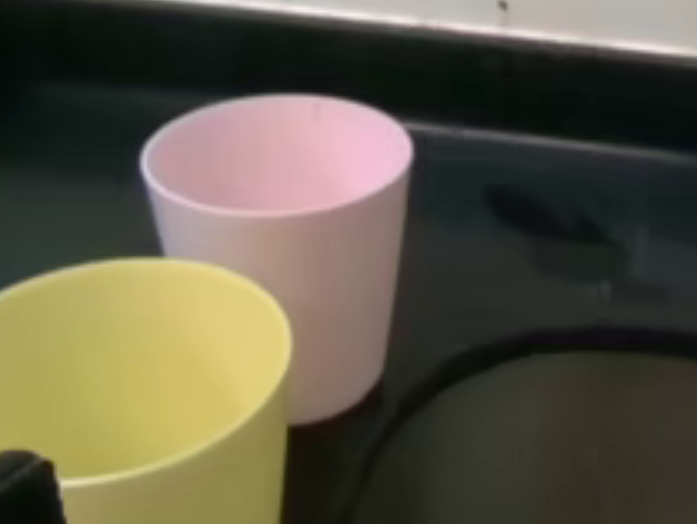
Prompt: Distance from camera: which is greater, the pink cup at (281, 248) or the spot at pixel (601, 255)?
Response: The spot at pixel (601, 255).

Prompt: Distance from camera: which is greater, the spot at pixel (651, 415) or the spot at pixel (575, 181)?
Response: The spot at pixel (575, 181).

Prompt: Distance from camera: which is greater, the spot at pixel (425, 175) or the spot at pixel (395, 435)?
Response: The spot at pixel (425, 175).

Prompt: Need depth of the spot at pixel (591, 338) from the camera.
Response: 15.3 inches.

